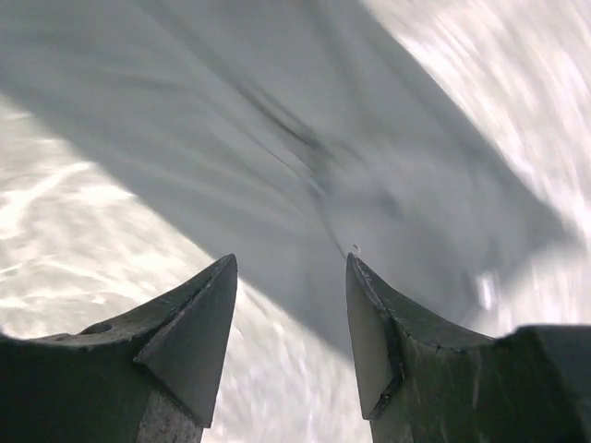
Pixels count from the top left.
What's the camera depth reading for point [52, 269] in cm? 26.8 cm
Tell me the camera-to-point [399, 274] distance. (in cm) 29.5 cm
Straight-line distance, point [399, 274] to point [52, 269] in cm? 26.7 cm
